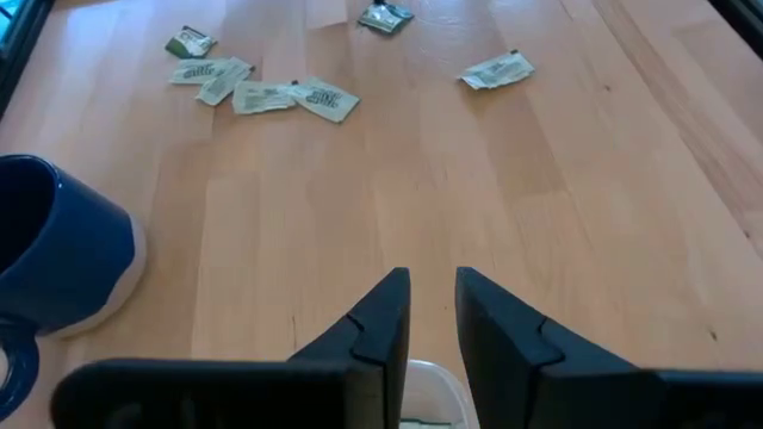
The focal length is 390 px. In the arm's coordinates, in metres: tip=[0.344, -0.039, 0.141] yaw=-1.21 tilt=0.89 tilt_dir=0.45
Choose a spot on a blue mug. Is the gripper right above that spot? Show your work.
Blue mug: at (73, 240)
Where the gripper would land: (430, 373)
Error right in the picture: about -0.218 m
Error up in the picture: about 0.073 m
Picture right, in the arm's axes = (cos(yaw), sin(yaw)) = (cos(-1.21), sin(-1.21)) = (0.353, -0.936)
Picture up, in the arm's axes = (-sin(yaw), cos(yaw)) = (0.936, 0.353)
Move = error right * picture right + error up * picture up = -0.218 * (0.353, -0.936) + 0.073 * (0.936, 0.353) = (-0.009, 0.230) m
Target = tip + move = (0.344, -0.039) + (-0.009, 0.230) = (0.335, 0.191) m
Length of the move = sqrt((-0.009)^2 + 0.230^2) = 0.230 m
Lined up (within 0.02 m)? 0.230 >= 0.02, so no
